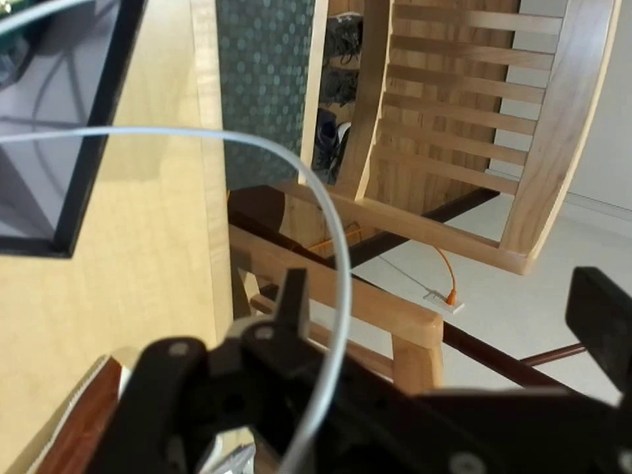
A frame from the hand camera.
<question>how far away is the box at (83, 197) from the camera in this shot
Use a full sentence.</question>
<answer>The box at (83, 197) appears at a camera distance of 209 mm.</answer>
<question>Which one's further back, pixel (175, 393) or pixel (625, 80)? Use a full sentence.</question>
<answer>For pixel (175, 393) versus pixel (625, 80), the deeper object is pixel (625, 80).</answer>
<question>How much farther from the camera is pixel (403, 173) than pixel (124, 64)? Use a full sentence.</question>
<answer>Seen from the camera, pixel (403, 173) lies further off than pixel (124, 64) by about 1742 mm.</answer>
